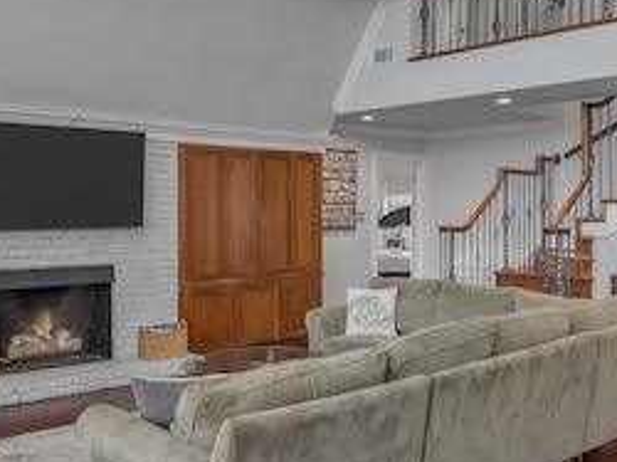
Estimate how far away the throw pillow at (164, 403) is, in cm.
295.7
